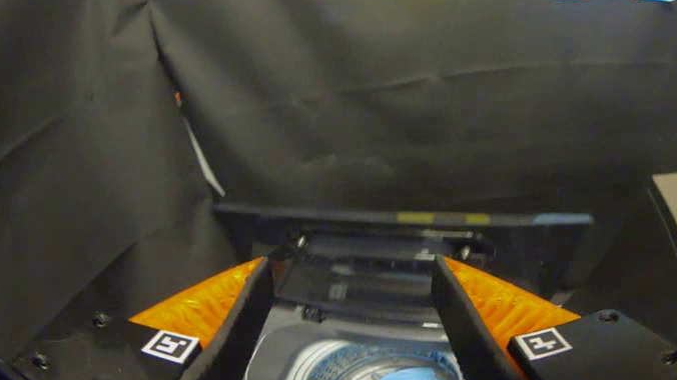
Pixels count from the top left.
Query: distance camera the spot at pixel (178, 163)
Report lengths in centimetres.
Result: Approx. 68.0 cm
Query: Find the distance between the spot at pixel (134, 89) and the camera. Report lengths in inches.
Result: Approx. 22.0 in
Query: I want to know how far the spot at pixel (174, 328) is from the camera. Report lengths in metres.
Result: Approx. 0.089 m
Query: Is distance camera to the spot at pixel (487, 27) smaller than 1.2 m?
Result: Yes
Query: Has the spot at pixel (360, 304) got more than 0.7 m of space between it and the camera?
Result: No
